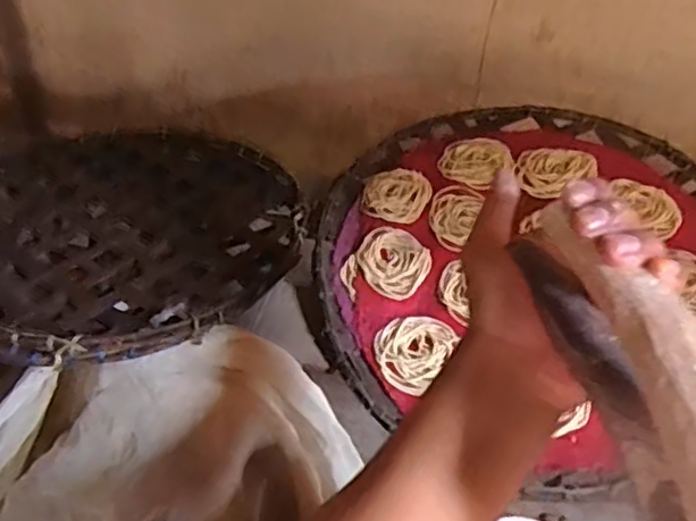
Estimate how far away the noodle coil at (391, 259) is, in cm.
63.0
